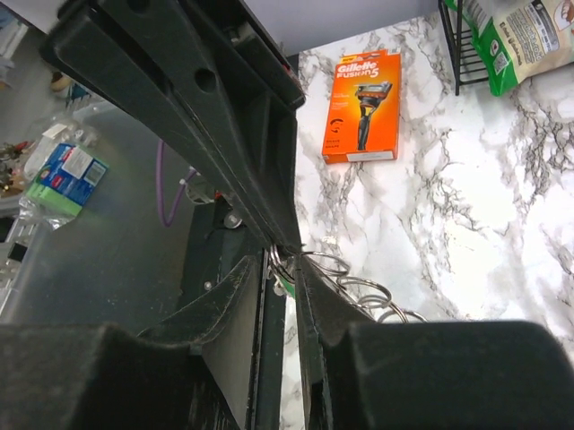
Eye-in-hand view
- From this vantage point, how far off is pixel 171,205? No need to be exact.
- About 23 in.
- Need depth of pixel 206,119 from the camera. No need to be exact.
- I'd say 6 in.
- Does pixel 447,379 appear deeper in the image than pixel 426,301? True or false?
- false
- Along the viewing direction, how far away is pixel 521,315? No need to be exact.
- Its depth is about 13 in.
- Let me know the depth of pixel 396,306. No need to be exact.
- Looks like 15 in.
